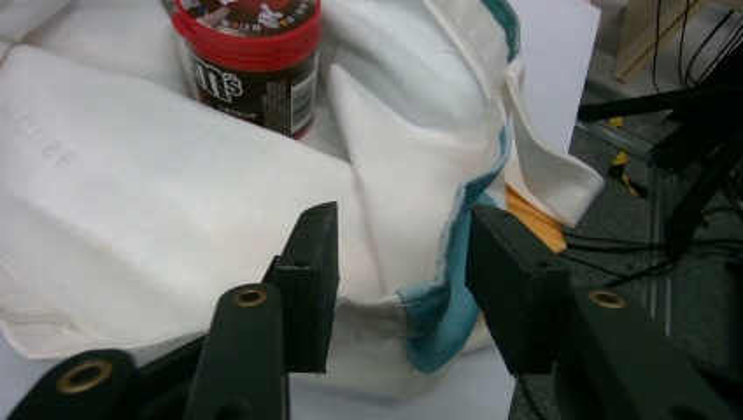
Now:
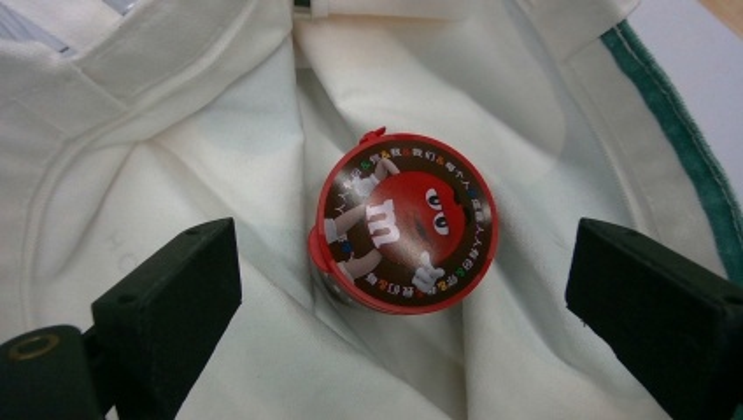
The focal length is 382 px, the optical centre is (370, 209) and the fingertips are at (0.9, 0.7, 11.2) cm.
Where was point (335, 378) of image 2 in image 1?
[225, 134]
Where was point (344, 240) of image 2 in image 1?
[198, 5]
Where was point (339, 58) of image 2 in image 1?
out of view
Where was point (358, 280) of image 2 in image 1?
[214, 26]
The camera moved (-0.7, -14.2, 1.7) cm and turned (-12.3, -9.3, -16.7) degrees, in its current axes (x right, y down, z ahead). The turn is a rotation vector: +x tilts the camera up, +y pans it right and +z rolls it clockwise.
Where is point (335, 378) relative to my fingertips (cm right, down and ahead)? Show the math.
Same point in image 1: (225, 134)
Lens distortion: small
Corrected for the turn = (225, 134) rotated by (12.3, 9.3, 16.7) degrees = (324, 18)
Parallax in y = 18 − 378 = -360 px
Pixels from centre = 18 − 209 = -191 px
Depth = (focal length × move down − pixels from centre × move ahead) ÷ parallax = (382 × (-14.2) − (-191) × 1.7) ÷ (-360) = (-5424.4 − (-324.7)) ÷ (-360) = -5099.7 ÷ (-360) = 14.2 cm
Right of the camera = (x − centre x) × depth ÷ focal length = (335 − 370) × 14.2 ÷ 382 = -1.3 cm
Down from the camera = (y − centre y) × depth ÷ focal length = (378 − 209) × 14.2 ÷ 382 = 6.3 cm
Offset = (right, down, depth) − fingertips = (-1.3, 6.3, 14.2) − (0.9, 0.7, 11.2) = (-2.2, 5.6, 3.0) cm
Is that point where the fingertips would close? no
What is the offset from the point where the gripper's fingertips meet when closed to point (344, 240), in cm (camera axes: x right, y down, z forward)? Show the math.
Same point in image 1: (198, 5)
Lens distortion: small
Corrected for the turn = (198, 5) rotated by (12.3, 9.3, 16.7) degrees = (330, -140)
Parallax in y = -140 − 240 = -380 px
Pixels from centre = -140 − 209 = -349 px
Depth = (focal length × move down − pixels from centre × move ahead) ÷ parallax = (382 × (-14.2) − (-349) × 1.7) ÷ (-380) = (-5424.4 − (-593.3)) ÷ (-380) = -4831.1 ÷ (-380) = 12.7 cm
Right of the camera = (x − centre x) × depth ÷ focal length = (344 − 370) × 12.7 ÷ 382 = -0.9 cm
Down from the camera = (y − centre y) × depth ÷ focal length = (240 − 209) × 12.7 ÷ 382 = 1.0 cm
Offset = (right, down, depth) − fingertips = (-0.9, 1.0, 12.7) − (0.9, 0.7, 11.2) = (-1.8, 0.3, 1.5) cm
Is that point where the fingertips would close? maybe
